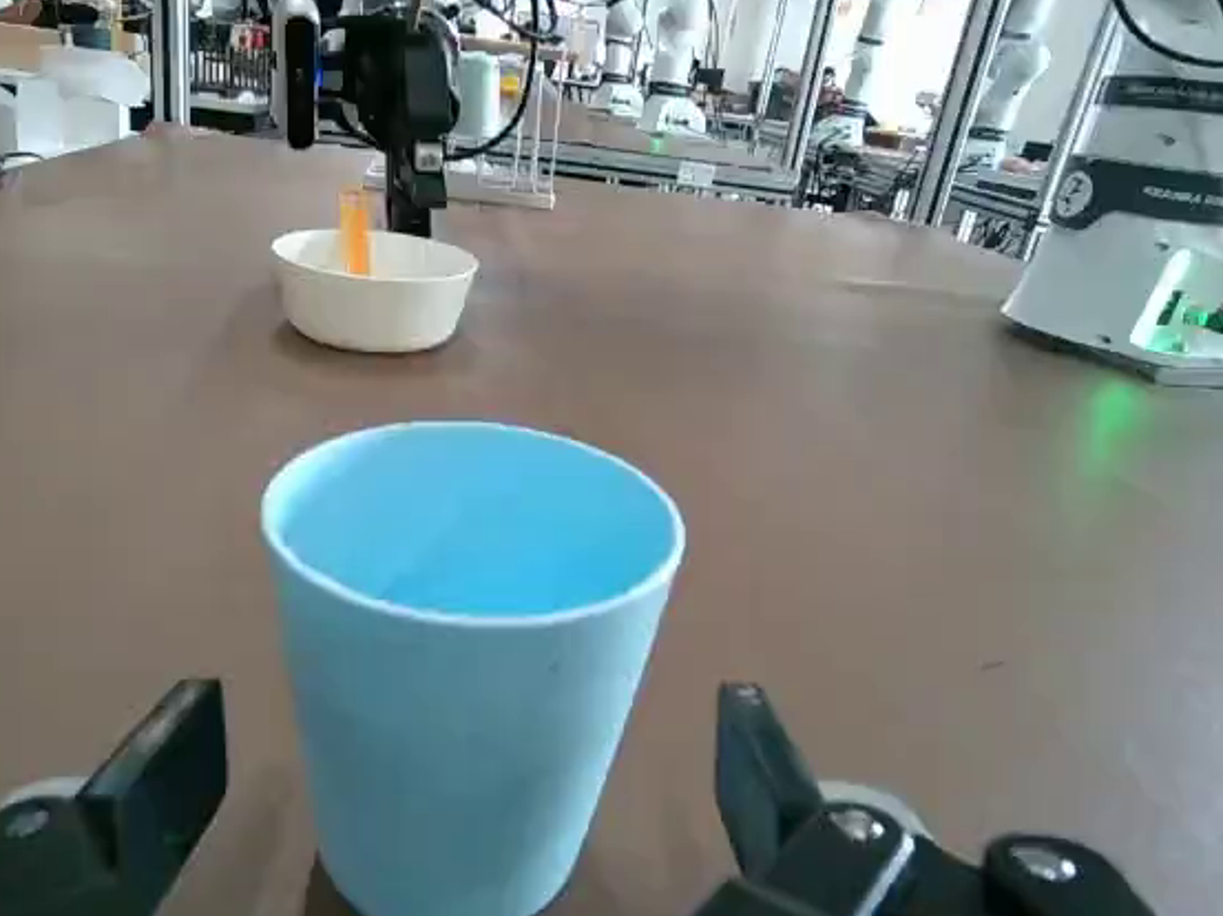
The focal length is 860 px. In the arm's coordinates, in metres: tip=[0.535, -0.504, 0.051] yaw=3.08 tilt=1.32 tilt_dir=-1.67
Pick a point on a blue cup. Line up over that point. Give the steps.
Blue cup: at (474, 695)
Going straight down, the gripper lands at: (451, 907)
Error right in the image ≈ -0.001 m
Error up in the image ≈ -0.018 m (measured in the arm's xy plane; from this camera angle, the point appears above the landing spot)
Image right, in the arm's axes = (cos(yaw), sin(yaw)) = (cos(3.08), sin(3.08)) = (-0.998, 0.062)
Image up, in the arm's axes = (-sin(yaw), cos(yaw)) = (-0.062, -0.998)
Move = error right × image right + error up × image up = -0.001 × (-0.998, 0.062) + (-0.018) × (-0.062, -0.998) = (0.002, 0.018) m
Target = tip + move = (0.535, -0.504) + (0.002, 0.018) = (0.537, -0.486) m
Distance to move = √(0.002² + 0.018²) = 0.018 m
Already lined up (within 0.02 m)? 0.018 < 0.02, so yes
